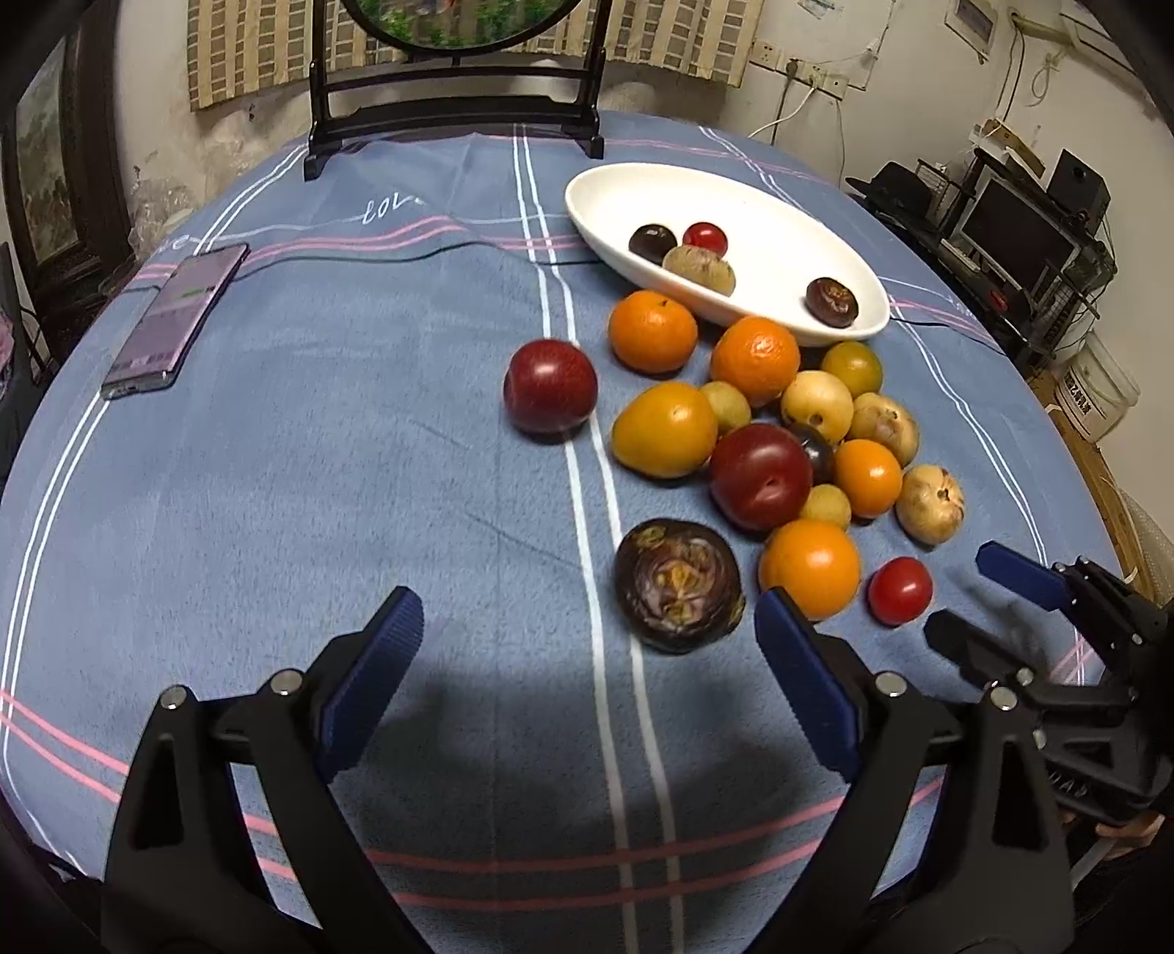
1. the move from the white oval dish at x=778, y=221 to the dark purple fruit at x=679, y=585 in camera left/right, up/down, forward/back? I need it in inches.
6.0 in left, 10.5 in down and 8.5 in back
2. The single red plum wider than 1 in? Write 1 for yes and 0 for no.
1
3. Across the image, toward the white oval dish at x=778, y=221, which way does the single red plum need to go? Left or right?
Right
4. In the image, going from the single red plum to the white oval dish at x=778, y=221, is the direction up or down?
Up
